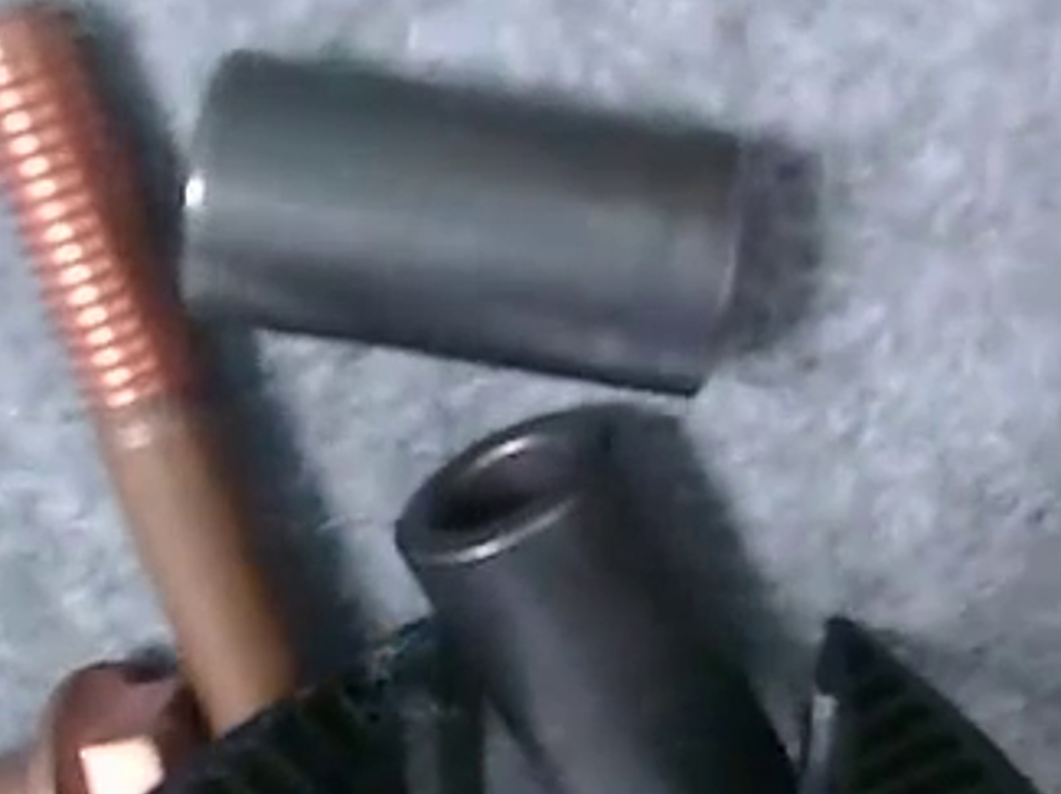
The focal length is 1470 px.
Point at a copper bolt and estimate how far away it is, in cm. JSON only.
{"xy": [60, 161], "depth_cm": 9.6}
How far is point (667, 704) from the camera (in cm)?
10.8
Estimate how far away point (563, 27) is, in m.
0.100
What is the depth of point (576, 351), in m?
0.094
